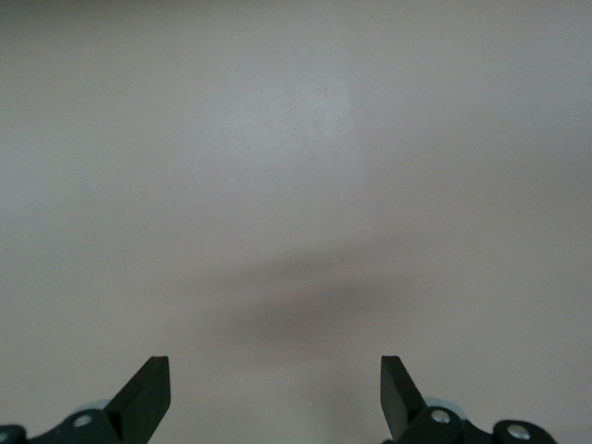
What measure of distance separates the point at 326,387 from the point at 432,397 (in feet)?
0.640

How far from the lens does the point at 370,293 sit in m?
0.618

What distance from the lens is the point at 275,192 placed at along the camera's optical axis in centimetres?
59.2

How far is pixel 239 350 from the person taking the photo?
62.9 cm

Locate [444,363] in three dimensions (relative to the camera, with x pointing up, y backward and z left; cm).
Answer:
(-24.5, -63.8, -26.1)

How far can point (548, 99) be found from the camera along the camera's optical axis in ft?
1.891

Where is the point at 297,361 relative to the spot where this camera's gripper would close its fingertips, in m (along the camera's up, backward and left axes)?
(-0.177, -0.470, -0.008)

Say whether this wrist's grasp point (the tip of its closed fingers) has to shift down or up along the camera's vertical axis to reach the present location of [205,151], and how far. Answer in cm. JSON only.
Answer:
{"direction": "up", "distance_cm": 18.4}

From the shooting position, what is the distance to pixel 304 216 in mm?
598

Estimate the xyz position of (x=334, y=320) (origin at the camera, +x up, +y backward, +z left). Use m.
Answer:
(-0.164, -0.624, -0.062)

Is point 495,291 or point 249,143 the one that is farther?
point 495,291

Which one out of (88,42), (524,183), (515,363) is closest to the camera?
(88,42)

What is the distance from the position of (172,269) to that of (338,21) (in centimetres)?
48.3

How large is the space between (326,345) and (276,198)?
0.896 ft

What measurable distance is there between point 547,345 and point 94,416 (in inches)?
29.44

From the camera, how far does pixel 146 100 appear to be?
0.568 meters

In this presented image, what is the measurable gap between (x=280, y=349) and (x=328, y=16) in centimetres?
55.4

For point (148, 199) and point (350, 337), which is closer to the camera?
point (148, 199)

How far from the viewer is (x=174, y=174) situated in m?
0.585

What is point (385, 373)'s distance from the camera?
14.6 centimetres

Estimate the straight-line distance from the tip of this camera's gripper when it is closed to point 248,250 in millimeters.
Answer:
447

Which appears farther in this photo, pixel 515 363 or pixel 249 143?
pixel 515 363

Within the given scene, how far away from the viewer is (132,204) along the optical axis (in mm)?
592

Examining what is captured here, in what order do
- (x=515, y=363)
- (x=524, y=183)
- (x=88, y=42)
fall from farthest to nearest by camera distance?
(x=515, y=363) > (x=524, y=183) > (x=88, y=42)

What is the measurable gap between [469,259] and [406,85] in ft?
1.015

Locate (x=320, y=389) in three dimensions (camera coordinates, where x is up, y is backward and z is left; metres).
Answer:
(-0.295, -0.642, -0.039)

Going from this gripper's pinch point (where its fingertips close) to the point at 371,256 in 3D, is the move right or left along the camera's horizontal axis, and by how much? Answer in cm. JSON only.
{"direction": "right", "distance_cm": 13.3}
